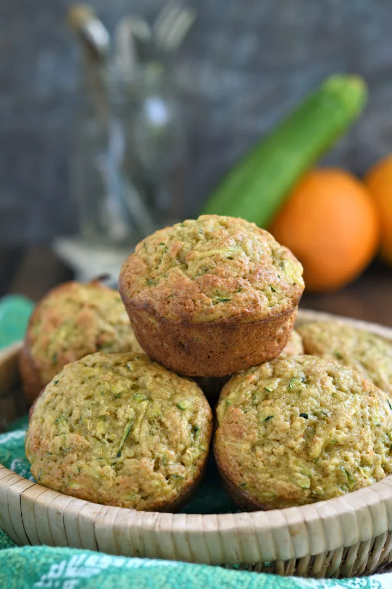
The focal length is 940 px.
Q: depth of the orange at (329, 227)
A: 599 mm
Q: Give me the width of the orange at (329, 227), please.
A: 78 mm
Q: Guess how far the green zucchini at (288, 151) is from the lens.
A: 611 mm
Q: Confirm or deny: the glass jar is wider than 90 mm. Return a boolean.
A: false
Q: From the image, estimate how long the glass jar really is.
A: 118 mm
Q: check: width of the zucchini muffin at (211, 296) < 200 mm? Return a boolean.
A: true
